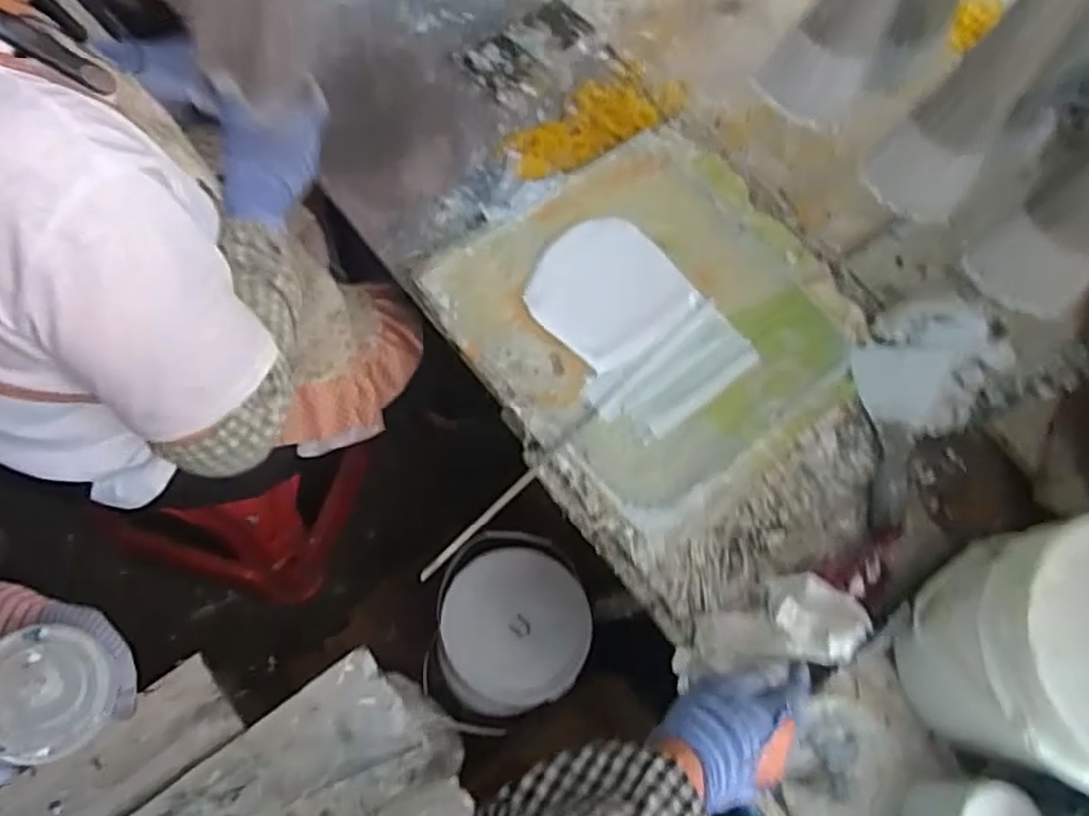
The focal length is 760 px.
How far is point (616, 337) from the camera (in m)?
0.78
